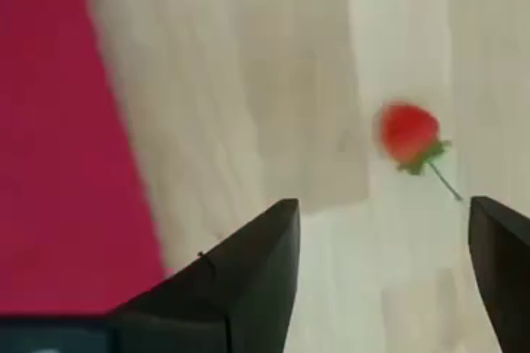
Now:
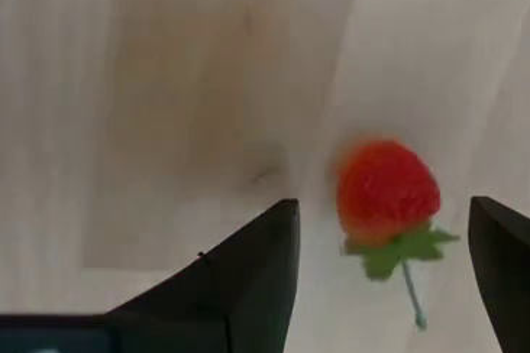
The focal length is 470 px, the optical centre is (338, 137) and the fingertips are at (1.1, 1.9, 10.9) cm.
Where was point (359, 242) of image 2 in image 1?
[404, 160]
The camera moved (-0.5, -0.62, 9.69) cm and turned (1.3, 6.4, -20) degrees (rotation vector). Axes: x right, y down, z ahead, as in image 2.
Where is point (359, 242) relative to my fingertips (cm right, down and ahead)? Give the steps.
In image 1: (404, 160)
Lens distortion: small
Corrected for the turn = (404, 160) rotated by (-1.3, -6.4, 20) degrees = (339, 182)
Parallax in y = 182 − 242 = -60 px
Pixels from centre = 182 − 137 = 45 px
Depth = (focal length × move down − pixels from centre × move ahead) ÷ parallax = (470 × (-0.62) − 45 × 9.69) ÷ (-60) = (-291.4 − 436.05) ÷ (-60) = -727.45 ÷ (-60) = 12.1 cm
Right of the camera = (x − centre x) × depth ÷ focal length = (359 − 338) × 12.1 ÷ 470 = 0.5 cm
Down from the camera = (y − centre y) × depth ÷ focal length = (242 − 137) × 12.1 ÷ 470 = 2.7 cm
From the fingertips = (right, down, depth) − fingertips = (0.5, 2.7, 12.1) − (1.1, 1.9, 10.9) = (-0.6, 0.8, 1.2) cm
Between the fingers? maybe
